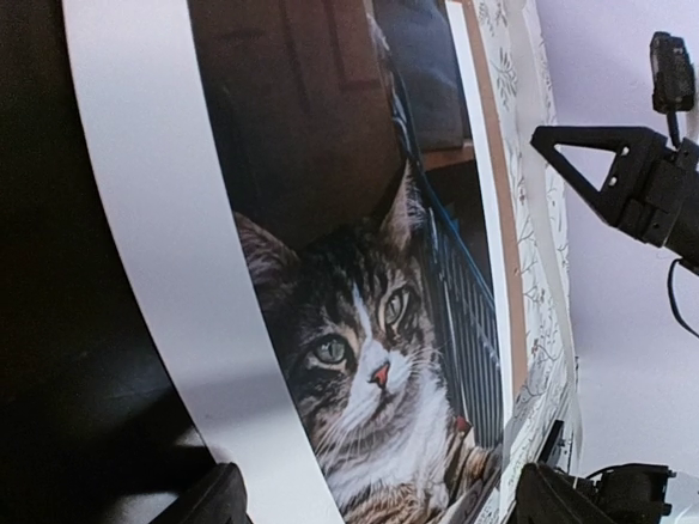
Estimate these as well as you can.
For the fingers to line up with the cat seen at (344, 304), the hand should shift 0.012 metres to the left.
For the fingers to line up with the white strip seen at (132, 47), the hand should shift 0.054 metres to the left.
In image space, the end effector points at the white strip seen at (132, 47) after moving up.
The fingertips would draw level with the white strip seen at (132, 47) after a forward move of 0.019 metres.
